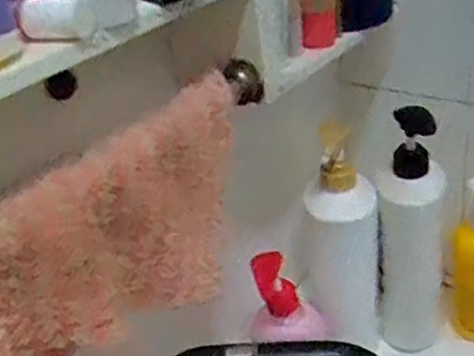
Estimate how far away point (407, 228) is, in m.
0.633
